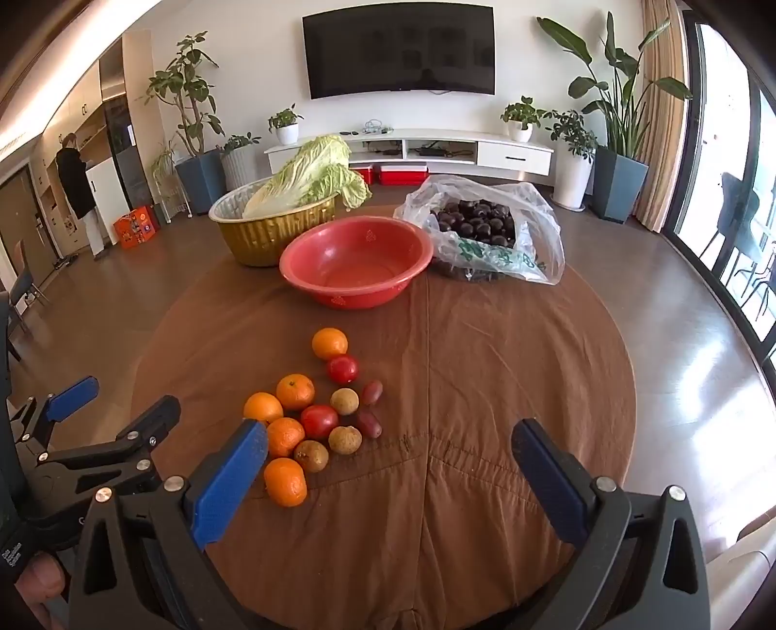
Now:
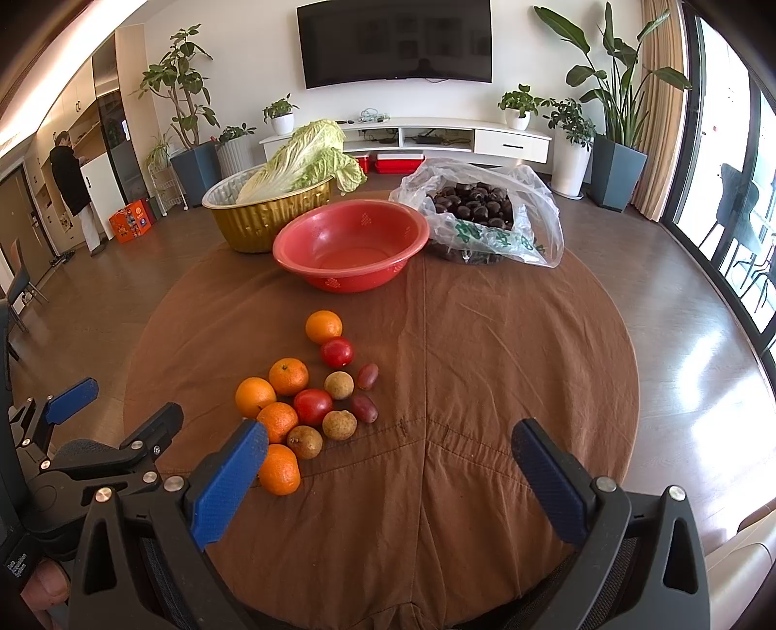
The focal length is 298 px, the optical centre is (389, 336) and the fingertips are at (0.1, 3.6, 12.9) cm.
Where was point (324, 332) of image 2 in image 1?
[330, 349]
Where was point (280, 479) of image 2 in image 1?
[288, 491]
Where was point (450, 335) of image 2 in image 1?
[452, 352]
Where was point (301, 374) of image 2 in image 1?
[308, 390]
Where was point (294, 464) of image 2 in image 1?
[301, 477]
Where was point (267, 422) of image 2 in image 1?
[275, 436]
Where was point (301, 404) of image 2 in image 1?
[308, 420]
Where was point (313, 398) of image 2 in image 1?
[319, 413]
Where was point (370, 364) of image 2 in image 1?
[374, 381]
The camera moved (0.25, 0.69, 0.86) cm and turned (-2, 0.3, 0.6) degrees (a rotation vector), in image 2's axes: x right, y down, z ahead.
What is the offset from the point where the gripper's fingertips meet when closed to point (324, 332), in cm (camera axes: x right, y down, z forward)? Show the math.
Same point in image 1: (330, 349)
Lens distortion: small
Corrected for the turn = (330, 349) rotated by (2, -0.3, -0.6) degrees = (329, 339)
Disparity in y = 339 - 332 = 7 px, too small to triangulate
Depth by eye ≈ 28.0 cm
Right of the camera = (x - centre x) * depth / focal length = (324 - 389) * 28.0 / 298 = -6.1 cm
Down from the camera = (y - centre y) * depth / focal length = (332 - 336) * 28.0 / 298 = -0.4 cm
From the fingertips = (right, down, depth) - fingertips = (-6.1, -0.4, 28.0) - (0.1, 3.6, 12.9) = (-6.2, -4.0, 15.1) cm
Would closing now pinch that exact spot? no
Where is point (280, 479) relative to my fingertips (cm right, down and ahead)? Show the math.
Same point in image 1: (288, 491)
Lens distortion: too large to triangulate
Depth by eye ≈ 18.0 cm
Right of the camera ≈ -7.5 cm
Down from the camera ≈ 10.0 cm
From the fingertips = (right, down, depth) - fingertips = (-7.5, 10.0, 18.0) - (0.1, 3.6, 12.9) = (-7.6, 6.4, 5.1) cm
Would closing now pinch that exact spot? no
